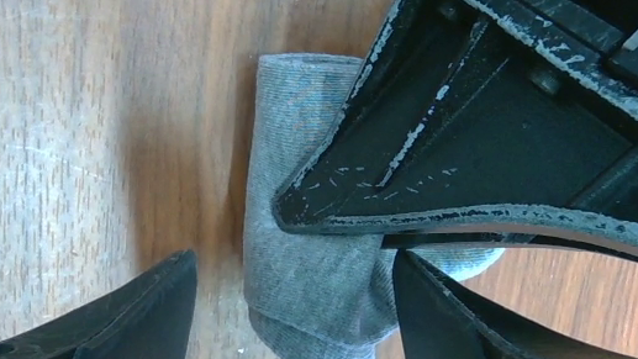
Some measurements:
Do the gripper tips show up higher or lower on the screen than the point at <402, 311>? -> Higher.
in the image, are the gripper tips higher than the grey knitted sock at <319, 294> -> Yes.
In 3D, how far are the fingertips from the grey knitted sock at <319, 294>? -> 1.5 cm.
